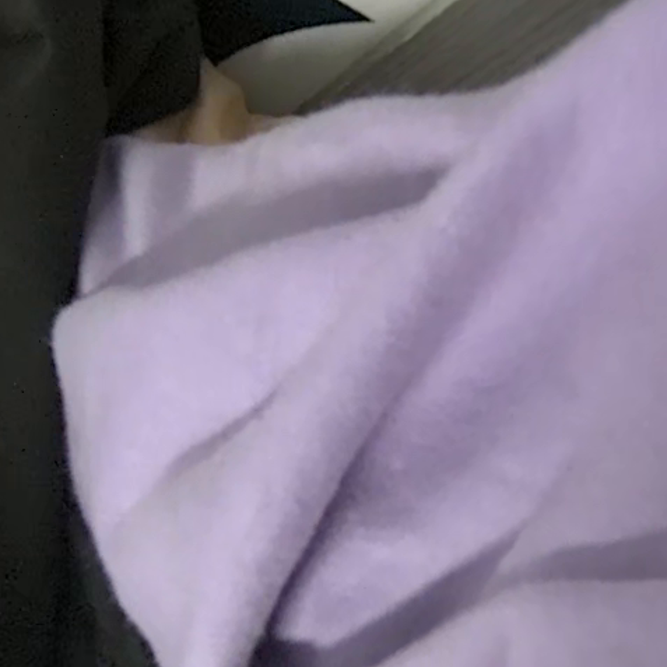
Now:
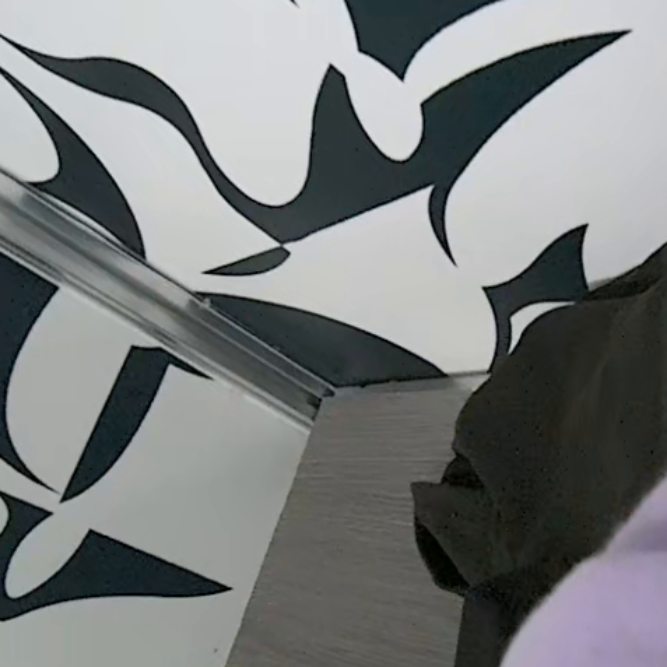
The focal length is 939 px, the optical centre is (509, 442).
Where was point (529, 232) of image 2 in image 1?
out of view
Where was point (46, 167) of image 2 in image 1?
out of view
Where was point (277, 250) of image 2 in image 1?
out of view
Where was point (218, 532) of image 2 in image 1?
out of view
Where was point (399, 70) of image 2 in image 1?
out of view
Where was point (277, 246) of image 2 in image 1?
out of view
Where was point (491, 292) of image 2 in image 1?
out of view
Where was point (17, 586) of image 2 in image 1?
out of view
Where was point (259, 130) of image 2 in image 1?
out of view
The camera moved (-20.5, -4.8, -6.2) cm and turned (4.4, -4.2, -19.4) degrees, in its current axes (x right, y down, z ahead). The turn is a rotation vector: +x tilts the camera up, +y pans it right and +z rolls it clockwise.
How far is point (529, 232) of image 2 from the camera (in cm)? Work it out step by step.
Same point in image 1: out of view, so can't triangulate
Depth ≈ 44.6 cm
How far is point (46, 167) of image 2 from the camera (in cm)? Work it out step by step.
Same point in image 1: out of view, so can't triangulate
Depth ≈ 55.3 cm
